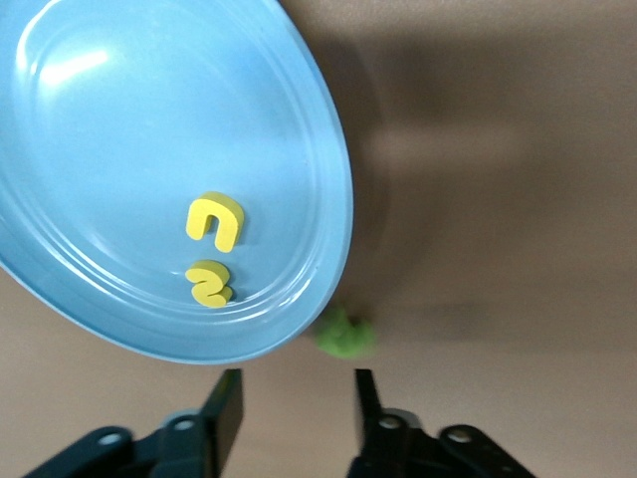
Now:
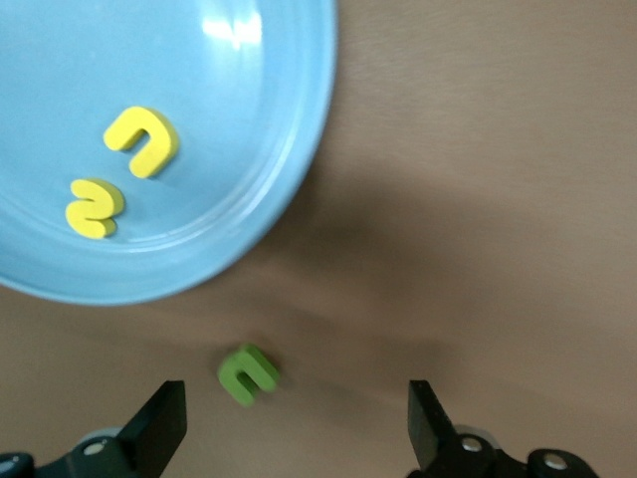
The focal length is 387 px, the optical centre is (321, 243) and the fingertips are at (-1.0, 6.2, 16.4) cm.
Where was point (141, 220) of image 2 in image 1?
[248, 278]
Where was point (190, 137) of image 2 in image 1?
[248, 201]
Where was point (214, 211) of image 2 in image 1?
[298, 252]
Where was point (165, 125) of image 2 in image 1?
[225, 205]
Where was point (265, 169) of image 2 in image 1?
[322, 201]
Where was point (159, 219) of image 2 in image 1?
[260, 272]
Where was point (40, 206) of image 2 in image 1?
[175, 295]
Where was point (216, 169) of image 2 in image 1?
[282, 217]
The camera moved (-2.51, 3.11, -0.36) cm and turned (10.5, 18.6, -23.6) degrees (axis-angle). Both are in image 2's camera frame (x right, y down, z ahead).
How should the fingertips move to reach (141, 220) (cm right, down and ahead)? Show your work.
Same point in image 1: (248, 278)
Lens distortion: small
With the camera's turn undone = (248, 278) rotated by (-10.5, -18.6, 23.6) degrees = (77, 293)
Parallax in y = 293 - 220 = 73 px
Pixels from centre = 293 - 243 = 50 px
Depth = (focal length * move down - pixels from centre * move ahead) / parallax = (387 * 3.11 - 50 * (-0.36)) / 73 = (1203.57 - (-18)) / 73 = 1221.57 / 73 = 16.7 cm
Right of the camera = (x - centre x) * depth / focal length = (141 - 321) * 16.7 / 387 = -7.8 cm
Down from the camera = (y - centre y) * depth / focal length = (220 - 243) * 16.7 / 387 = -1.0 cm
From the fingertips = (right, down, depth) - fingertips = (-7.8, -1.0, 16.7) - (-1.0, 6.2, 16.4) = (-6.8, -7.2, 0.3) cm
Between the fingers? no
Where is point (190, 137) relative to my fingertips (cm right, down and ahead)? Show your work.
Same point in image 1: (248, 201)
Lens distortion: small
With the camera's turn undone = (248, 201) rotated by (-10.5, -18.6, 23.6) degrees = (121, 214)
Parallax in y = 214 - 137 = 77 px
Pixels from centre = 214 - 243 = -29 px
Depth = (focal length * move down - pixels from centre * move ahead) / parallax = (387 * 3.11 - (-29) * (-0.36)) / 77 = (1203.57 - 10.44) / 77 = 1193.13 / 77 = 15.5 cm
Right of the camera = (x - centre x) * depth / focal length = (190 - 321) * 15.5 / 387 = -5.2 cm
Down from the camera = (y - centre y) * depth / focal length = (137 - 243) * 15.5 / 387 = -4.2 cm
From the fingertips = (right, down, depth) - fingertips = (-5.2, -4.2, 15.5) - (-1.0, 6.2, 16.4) = (-4.2, -10.4, -0.9) cm
Between the fingers? no
